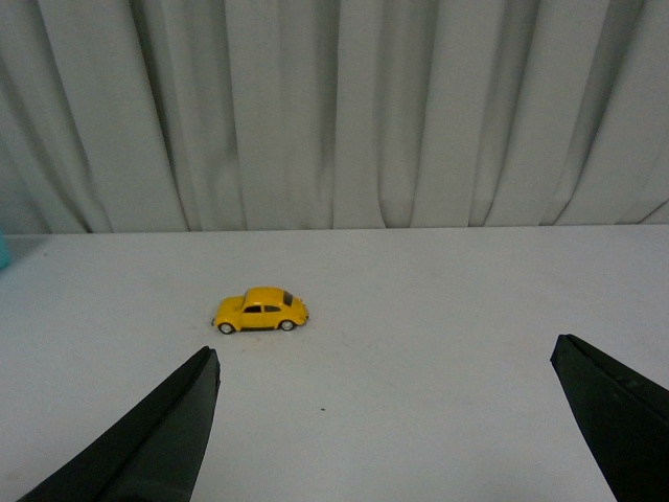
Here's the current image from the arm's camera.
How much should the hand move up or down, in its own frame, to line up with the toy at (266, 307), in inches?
Down by 7.8 inches.

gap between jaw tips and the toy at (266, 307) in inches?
13.8 inches.

